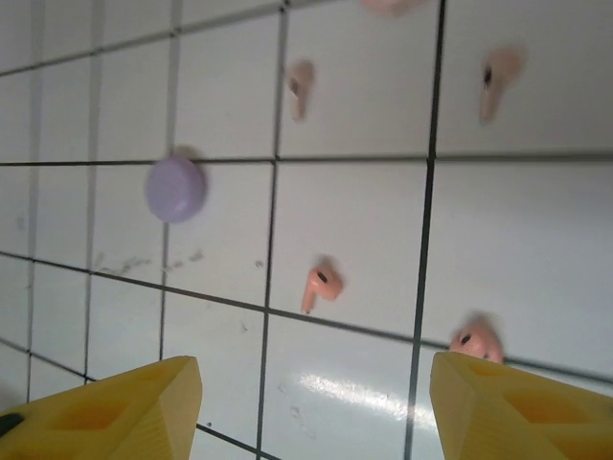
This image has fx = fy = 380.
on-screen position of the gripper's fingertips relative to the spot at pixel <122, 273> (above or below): below
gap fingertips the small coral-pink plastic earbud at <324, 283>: 0.132 meters
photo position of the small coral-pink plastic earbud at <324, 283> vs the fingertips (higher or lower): higher
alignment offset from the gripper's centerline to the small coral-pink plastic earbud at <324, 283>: right by 0.008 meters, then down by 0.054 meters
